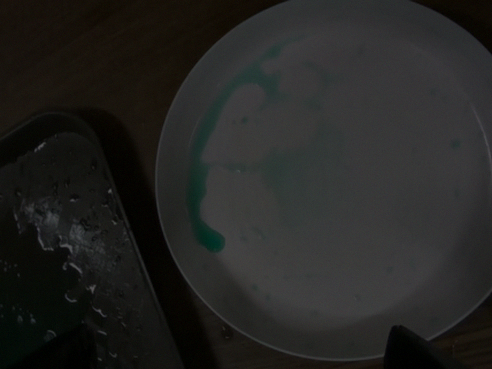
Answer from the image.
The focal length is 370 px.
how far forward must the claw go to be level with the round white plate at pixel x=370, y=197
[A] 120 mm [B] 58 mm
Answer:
A
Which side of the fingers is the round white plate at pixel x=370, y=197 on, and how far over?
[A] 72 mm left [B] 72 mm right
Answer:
B
